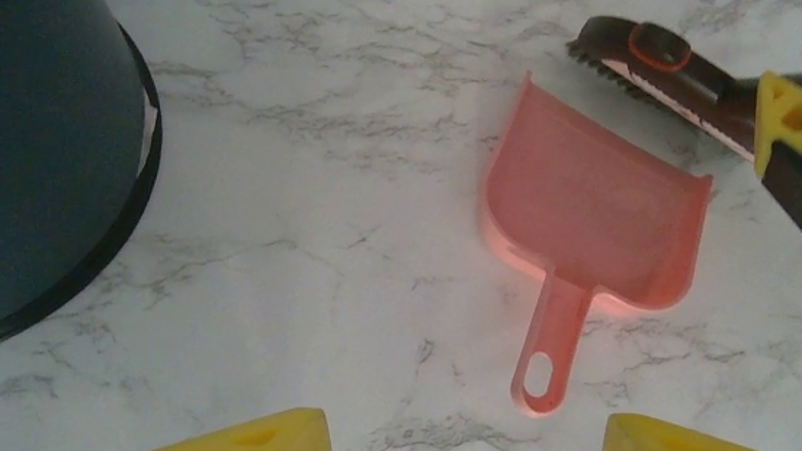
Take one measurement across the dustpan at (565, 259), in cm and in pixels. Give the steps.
True span ≈ 12.2 cm
Edge pixels: (483, 226), (673, 304)
Span in pixels = √((673 - 483)² + (304 - 226)²) = 205 px
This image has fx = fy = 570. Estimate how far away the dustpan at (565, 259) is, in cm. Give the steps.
Distance from the camera = focal length · true span / span in pixels = 570 · 12.2 / 205 = 33.9 cm
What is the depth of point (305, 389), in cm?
28.9
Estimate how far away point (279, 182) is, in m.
0.317
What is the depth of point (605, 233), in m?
0.356
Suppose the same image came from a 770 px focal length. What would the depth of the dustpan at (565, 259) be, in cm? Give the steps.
Distance from the camera = focal length · true span / span in pixels = 770 · 12.2 / 205 = 45.8 cm
